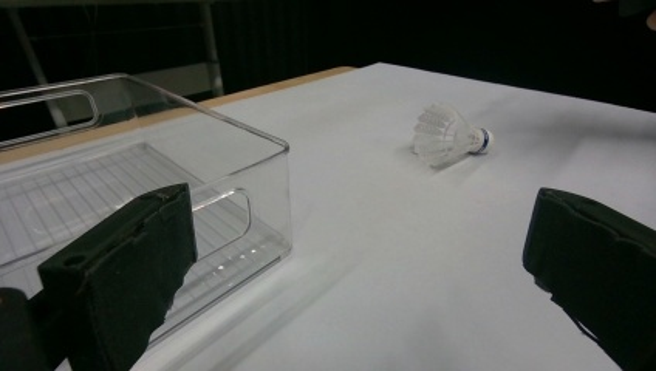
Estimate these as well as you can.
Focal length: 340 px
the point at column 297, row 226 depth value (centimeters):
25.4
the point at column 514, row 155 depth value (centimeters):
36.2
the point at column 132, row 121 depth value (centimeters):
36.3
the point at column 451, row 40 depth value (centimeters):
89.1
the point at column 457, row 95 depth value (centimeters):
54.1
